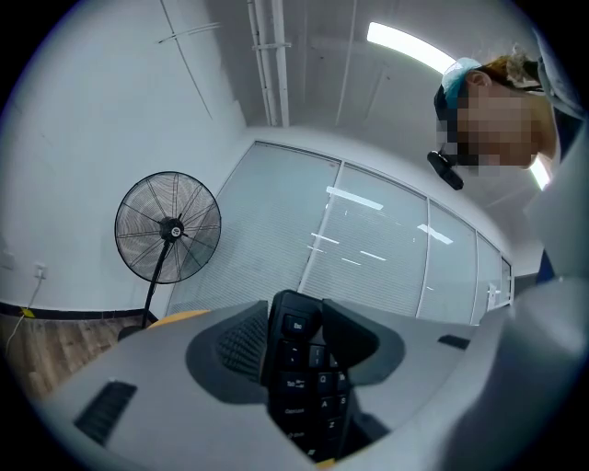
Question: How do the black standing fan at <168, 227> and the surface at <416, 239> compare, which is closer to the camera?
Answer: black standing fan at <168, 227>

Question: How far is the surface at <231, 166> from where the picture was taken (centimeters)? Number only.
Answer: 131.5

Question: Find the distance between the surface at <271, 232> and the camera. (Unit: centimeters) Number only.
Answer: 111.9

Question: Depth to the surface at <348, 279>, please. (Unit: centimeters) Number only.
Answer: 100.7

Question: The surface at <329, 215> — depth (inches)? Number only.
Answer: 45.7

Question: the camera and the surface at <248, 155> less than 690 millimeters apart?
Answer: No

